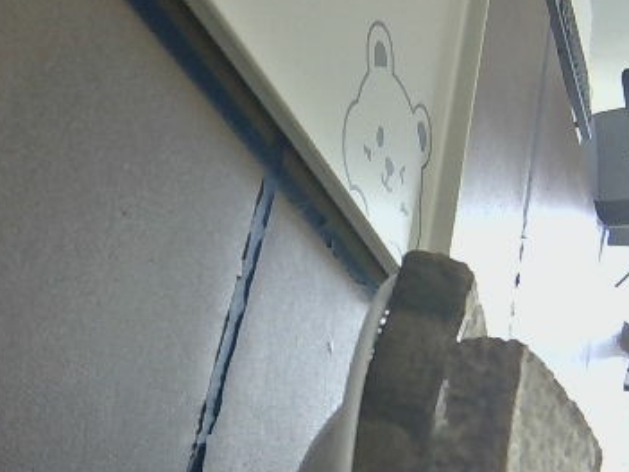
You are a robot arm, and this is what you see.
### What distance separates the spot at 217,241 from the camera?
10.8 inches

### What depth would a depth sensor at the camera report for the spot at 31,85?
7.8 inches

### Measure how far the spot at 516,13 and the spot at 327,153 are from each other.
14.7 inches

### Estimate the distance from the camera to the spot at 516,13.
25.9 inches

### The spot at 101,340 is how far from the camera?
8.7 inches

